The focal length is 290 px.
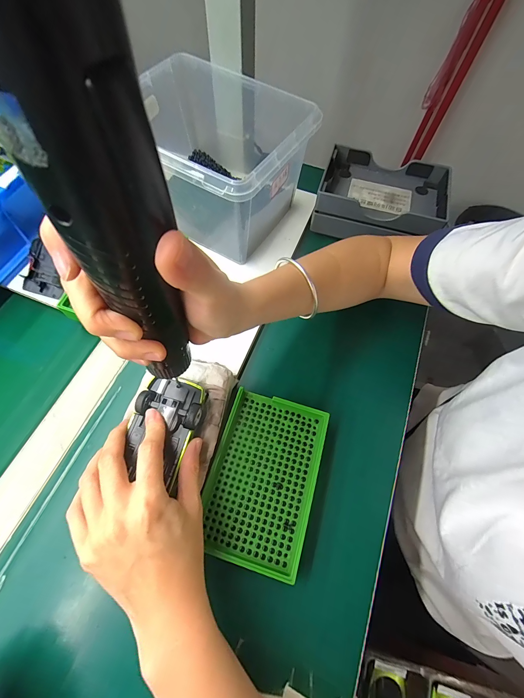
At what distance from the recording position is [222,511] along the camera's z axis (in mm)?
251

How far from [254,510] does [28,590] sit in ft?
0.65

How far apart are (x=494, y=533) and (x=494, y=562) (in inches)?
0.76

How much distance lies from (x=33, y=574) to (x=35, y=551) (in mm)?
18

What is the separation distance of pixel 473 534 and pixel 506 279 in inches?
7.66

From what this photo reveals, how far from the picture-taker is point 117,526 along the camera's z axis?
0.601 feet

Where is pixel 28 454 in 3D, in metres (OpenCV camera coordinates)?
(-0.221, 0.100, 0.278)

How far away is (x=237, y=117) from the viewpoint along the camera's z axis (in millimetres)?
379

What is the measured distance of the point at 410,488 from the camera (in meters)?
0.36

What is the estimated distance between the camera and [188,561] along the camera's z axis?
19.3 cm

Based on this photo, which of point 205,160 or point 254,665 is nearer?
point 254,665

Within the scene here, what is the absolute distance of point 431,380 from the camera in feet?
3.63

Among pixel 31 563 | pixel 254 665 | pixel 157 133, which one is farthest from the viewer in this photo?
pixel 157 133

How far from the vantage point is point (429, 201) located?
1.225ft

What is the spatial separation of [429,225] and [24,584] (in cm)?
52.2

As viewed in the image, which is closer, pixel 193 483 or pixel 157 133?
pixel 193 483

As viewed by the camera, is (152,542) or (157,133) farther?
(157,133)

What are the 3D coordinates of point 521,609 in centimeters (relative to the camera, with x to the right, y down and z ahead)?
(16.0, 16.1, 18.1)

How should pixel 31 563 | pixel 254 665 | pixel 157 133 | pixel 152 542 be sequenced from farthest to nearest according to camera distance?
1. pixel 157 133
2. pixel 31 563
3. pixel 254 665
4. pixel 152 542

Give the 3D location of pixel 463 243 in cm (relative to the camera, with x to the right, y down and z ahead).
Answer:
(15.6, -8.2, 22.7)

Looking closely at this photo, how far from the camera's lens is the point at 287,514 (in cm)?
25.1

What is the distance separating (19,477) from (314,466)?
27.1 cm

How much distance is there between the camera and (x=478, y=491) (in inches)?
8.94
